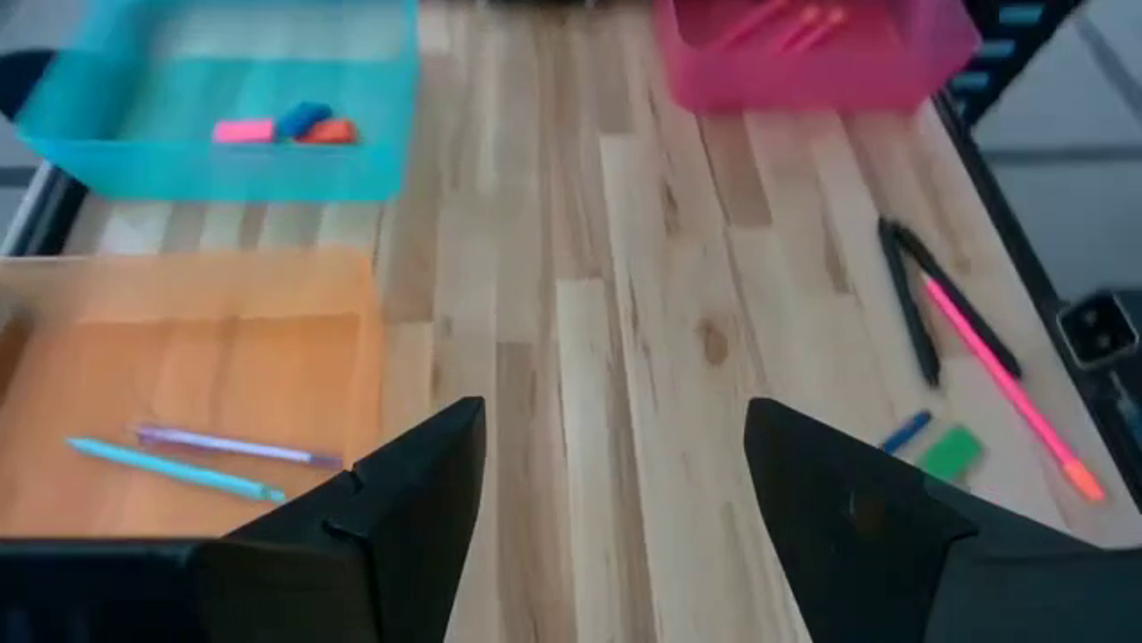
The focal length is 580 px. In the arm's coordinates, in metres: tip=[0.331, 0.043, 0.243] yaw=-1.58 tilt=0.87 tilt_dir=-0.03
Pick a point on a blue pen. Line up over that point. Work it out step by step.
Blue pen: at (175, 470)
Spot straight below the gripper: (586, 582)
Gap right in the picture ~ -0.249 m
Gap up in the picture ~ 0.059 m
Picture right, in the arm's axes = (cos(yaw), sin(yaw)) = (cos(-1.58), sin(-1.58)) = (-0.009, -1.000)
Picture up, in the arm's axes = (-sin(yaw), cos(yaw)) = (1.000, -0.009)
Move = gap right * picture right + gap up * picture up = -0.249 * (-0.009, -1.000) + 0.059 * (1.000, -0.009) = (0.061, 0.248) m
Target = tip + move = (0.331, 0.043) + (0.061, 0.248) = (0.392, 0.291) m
Distance to move = sqrt(0.061**2 + 0.248**2) = 0.255 m
Lined up to begin with (within 0.02 m)? 0.255 >= 0.02, so no
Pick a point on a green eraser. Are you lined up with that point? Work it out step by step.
Green eraser: at (953, 454)
Spot straight below the gripper: (586, 582)
Gap right in the picture ~ 0.240 m
Gap up in the picture ~ 0.076 m
Picture right, in the arm's axes = (cos(yaw), sin(yaw)) = (cos(-1.58), sin(-1.58)) = (-0.009, -1.000)
Picture up, in the arm's axes = (-sin(yaw), cos(yaw)) = (1.000, -0.009)
Move = gap right * picture right + gap up * picture up = 0.240 * (-0.009, -1.000) + 0.076 * (1.000, -0.009) = (0.074, -0.241) m
Target = tip + move = (0.331, 0.043) + (0.074, -0.241) = (0.405, -0.198) m
Distance to move = sqrt(0.074**2 + (-0.241)**2) = 0.252 m
Lined up (within 0.02 m)? 0.252 >= 0.02, so no
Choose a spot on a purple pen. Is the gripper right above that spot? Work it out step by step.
Purple pen: at (152, 434)
Spot straight below the gripper: (586, 582)
Gap right in the picture ~ -0.272 m
Gap up in the picture ~ 0.082 m
Picture right, in the arm's axes = (cos(yaw), sin(yaw)) = (cos(-1.58), sin(-1.58)) = (-0.009, -1.000)
Picture up, in the arm's axes = (-sin(yaw), cos(yaw)) = (1.000, -0.009)
Move = gap right * picture right + gap up * picture up = -0.272 * (-0.009, -1.000) + 0.082 * (1.000, -0.009) = (0.084, 0.271) m
Target = tip + move = (0.331, 0.043) + (0.084, 0.271) = (0.415, 0.314) m
Distance to move = sqrt(0.084**2 + 0.271**2) = 0.284 m
Lined up (within 0.02 m)? 0.284 >= 0.02, so no
